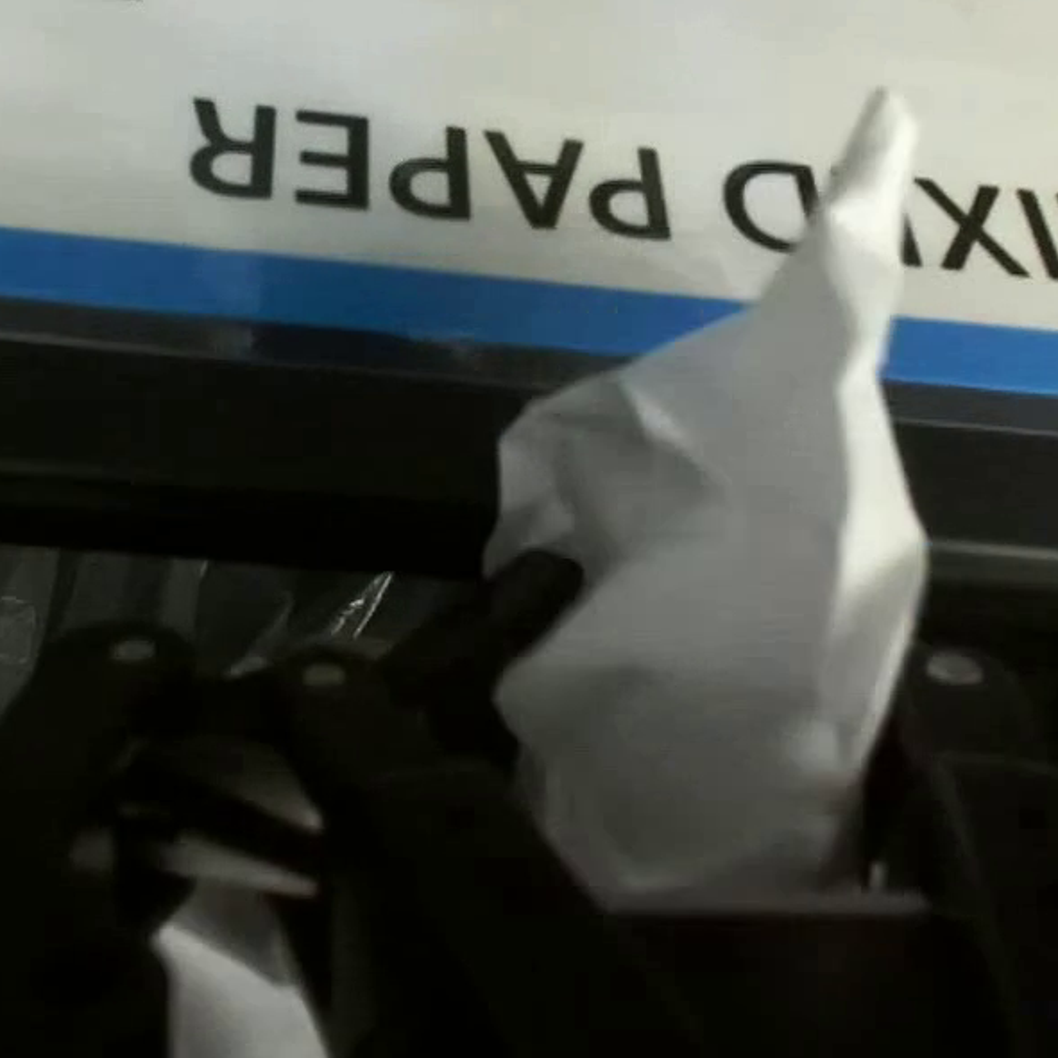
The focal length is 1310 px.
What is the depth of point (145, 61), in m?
0.184
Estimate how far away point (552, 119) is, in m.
0.190
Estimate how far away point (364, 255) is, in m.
0.172
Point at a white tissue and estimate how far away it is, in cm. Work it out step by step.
Position in the image: (700, 469)
Edges: (502, 504), (909, 495)
Size in pixels = √((909 - 502)² + (504 - 495)²) = 407 px
True size ≈ 4.3 cm
Depth = focal length × true size / size in pixels = 1310 × 4.3 / 407 = 13.8 cm
